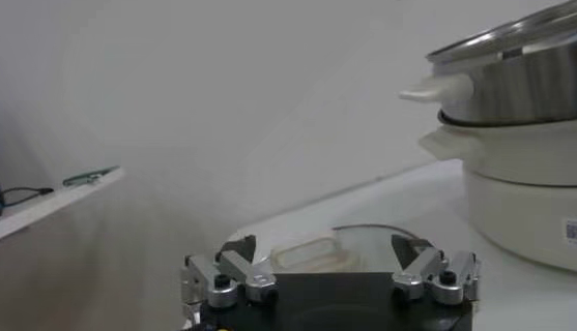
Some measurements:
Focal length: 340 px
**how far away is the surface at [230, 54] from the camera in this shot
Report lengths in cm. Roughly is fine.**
66 cm

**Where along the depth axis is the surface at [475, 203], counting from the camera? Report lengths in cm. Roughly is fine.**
35 cm

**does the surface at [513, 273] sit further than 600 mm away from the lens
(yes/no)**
no

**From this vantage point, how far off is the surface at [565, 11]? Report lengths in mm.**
410 mm

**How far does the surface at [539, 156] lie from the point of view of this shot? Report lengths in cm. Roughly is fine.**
26 cm

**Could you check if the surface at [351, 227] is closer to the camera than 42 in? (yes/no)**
yes

